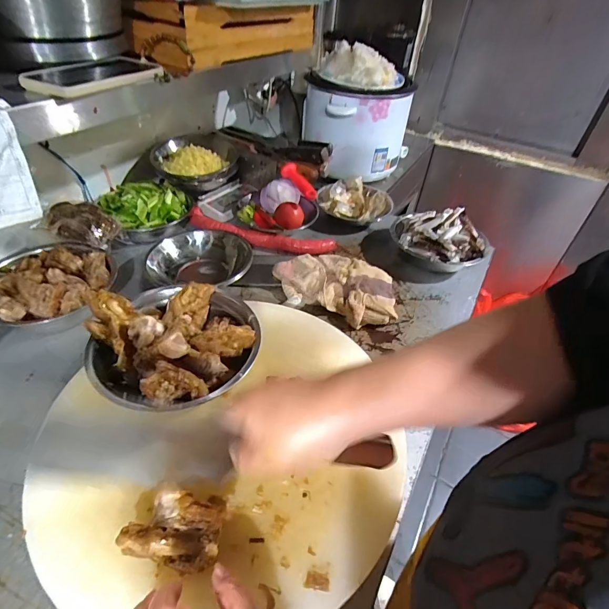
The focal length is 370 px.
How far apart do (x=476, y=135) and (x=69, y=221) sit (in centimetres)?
135.2

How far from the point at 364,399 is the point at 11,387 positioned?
0.516 metres

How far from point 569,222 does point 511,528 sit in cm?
175.6

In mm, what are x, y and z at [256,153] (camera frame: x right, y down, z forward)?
(-121, -381, 929)

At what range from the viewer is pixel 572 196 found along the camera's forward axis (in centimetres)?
152.9

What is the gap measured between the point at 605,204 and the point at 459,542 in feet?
4.647

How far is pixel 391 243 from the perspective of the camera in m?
0.851

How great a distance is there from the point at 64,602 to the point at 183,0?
71.8cm

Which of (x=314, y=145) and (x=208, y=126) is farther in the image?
(x=208, y=126)

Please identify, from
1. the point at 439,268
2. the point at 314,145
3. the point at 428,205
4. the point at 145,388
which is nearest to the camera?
the point at 145,388

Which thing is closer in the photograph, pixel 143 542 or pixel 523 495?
pixel 523 495

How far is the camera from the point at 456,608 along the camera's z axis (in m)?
0.214

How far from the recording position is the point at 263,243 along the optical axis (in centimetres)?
78.8

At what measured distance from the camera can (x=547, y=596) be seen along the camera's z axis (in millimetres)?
164

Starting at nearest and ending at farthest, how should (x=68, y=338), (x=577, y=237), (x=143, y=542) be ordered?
(x=143, y=542) → (x=68, y=338) → (x=577, y=237)

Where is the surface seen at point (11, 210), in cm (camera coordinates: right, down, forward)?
(-31.8, -10.2, 40.0)

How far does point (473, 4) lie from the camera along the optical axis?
3.699ft

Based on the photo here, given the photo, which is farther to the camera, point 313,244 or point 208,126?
point 208,126

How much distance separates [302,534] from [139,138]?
2.667ft

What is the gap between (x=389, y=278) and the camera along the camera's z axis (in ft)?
2.341

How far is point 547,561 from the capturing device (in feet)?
0.586

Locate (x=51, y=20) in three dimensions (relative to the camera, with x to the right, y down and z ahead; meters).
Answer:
(-0.320, -0.360, 0.467)

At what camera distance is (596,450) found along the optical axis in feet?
0.654
